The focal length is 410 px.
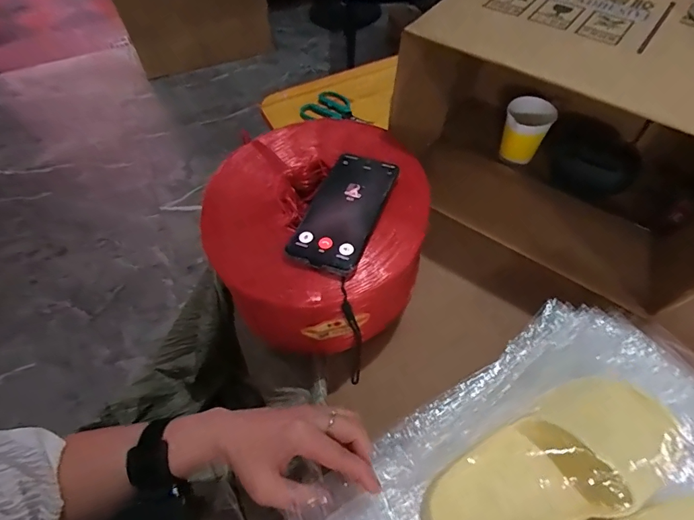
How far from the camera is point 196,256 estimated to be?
150.7 cm

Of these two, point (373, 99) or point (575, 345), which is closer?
point (575, 345)

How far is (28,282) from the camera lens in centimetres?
157.5

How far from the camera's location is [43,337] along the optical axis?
4.698 ft

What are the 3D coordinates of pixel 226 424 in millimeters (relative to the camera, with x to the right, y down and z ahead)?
(-112, 154, 386)

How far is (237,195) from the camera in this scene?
0.49 m

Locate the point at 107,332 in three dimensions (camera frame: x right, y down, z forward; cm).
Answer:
(-79.8, 24.1, 137.8)

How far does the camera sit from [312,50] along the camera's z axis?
2.27 meters

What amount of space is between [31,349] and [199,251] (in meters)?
0.66

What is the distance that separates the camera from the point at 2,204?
1819 millimetres

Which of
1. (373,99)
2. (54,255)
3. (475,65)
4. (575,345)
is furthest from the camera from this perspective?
(54,255)

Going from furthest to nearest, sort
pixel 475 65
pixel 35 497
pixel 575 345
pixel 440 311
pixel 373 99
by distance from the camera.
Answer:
pixel 373 99, pixel 475 65, pixel 440 311, pixel 575 345, pixel 35 497

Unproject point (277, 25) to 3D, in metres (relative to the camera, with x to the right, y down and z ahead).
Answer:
(-0.393, -1.323, 2.332)

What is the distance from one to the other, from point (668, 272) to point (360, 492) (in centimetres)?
44.5

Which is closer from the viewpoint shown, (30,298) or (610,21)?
(610,21)

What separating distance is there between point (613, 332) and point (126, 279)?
1.57 m

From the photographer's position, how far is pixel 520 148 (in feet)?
2.16

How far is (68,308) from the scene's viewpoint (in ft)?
4.67

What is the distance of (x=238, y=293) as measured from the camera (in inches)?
16.92

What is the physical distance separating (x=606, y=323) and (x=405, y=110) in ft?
1.16

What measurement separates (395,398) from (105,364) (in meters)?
1.13

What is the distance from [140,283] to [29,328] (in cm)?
39.0

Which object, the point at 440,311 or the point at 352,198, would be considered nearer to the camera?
the point at 352,198
